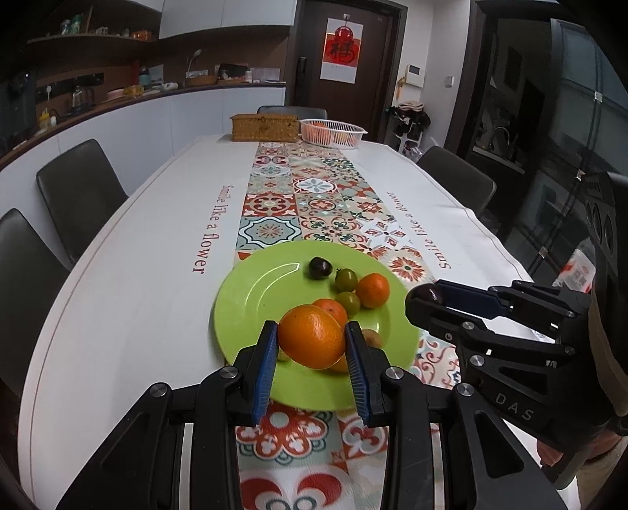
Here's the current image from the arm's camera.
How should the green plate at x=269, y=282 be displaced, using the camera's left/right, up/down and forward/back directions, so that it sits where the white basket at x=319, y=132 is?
79 millimetres right, 517 millimetres up, 515 millimetres forward
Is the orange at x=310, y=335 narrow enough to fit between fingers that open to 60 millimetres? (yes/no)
Yes
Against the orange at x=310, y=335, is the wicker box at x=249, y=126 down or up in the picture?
Up
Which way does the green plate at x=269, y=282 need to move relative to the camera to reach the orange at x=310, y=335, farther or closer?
Closer
